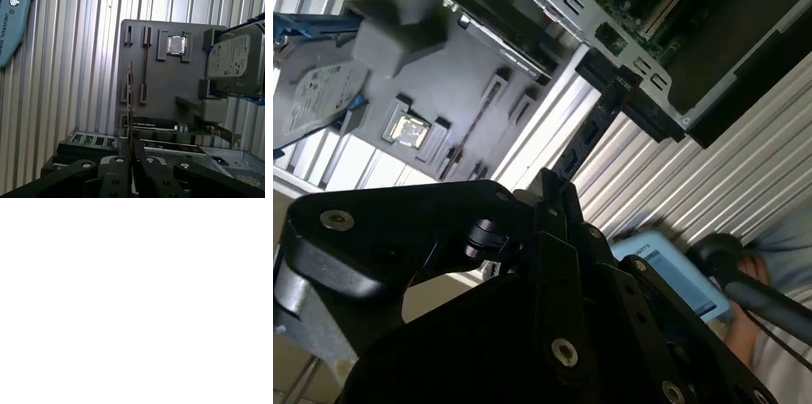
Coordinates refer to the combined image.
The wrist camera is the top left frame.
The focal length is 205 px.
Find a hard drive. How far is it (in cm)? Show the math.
Pixel: (236, 59)
Endpoints: (238, 95), (247, 26)
Size in the image = sqrt((247 - 238)**2 + (95 - 26)**2) = 70 px
Real size ~ 9.8 cm
Distance = focal length * real size / size in the image = 205 * 9.8 / 70 = 28.7 cm
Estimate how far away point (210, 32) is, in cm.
36.0
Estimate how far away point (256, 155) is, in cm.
41.3
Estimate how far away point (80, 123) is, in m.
0.41
